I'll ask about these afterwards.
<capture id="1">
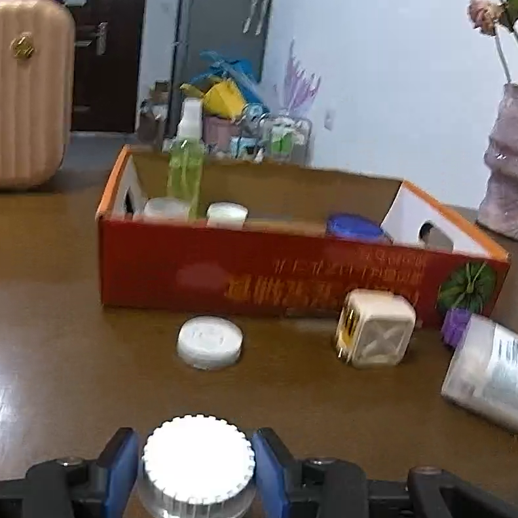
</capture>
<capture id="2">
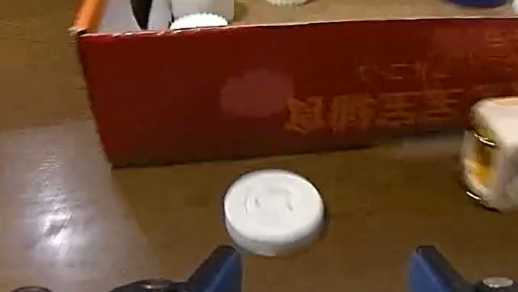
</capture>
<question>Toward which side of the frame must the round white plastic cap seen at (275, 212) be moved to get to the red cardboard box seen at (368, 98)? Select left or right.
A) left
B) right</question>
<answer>B</answer>
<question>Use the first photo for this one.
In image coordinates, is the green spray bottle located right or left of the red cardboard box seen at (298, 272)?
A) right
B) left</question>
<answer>B</answer>
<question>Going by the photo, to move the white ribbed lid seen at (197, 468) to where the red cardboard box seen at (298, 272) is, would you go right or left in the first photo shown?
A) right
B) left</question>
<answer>A</answer>
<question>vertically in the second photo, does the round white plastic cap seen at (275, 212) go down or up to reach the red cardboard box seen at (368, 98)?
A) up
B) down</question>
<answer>A</answer>
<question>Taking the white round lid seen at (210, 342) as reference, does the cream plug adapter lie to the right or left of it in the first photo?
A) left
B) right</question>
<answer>B</answer>
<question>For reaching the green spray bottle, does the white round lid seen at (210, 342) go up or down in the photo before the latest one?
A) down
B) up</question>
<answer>B</answer>
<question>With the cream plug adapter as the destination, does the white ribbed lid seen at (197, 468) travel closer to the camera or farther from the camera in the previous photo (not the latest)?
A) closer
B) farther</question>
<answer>B</answer>
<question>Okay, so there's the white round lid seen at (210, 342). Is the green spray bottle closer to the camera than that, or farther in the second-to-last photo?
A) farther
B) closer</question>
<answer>A</answer>
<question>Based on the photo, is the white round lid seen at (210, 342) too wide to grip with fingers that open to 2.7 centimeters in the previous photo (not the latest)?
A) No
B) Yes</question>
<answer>B</answer>
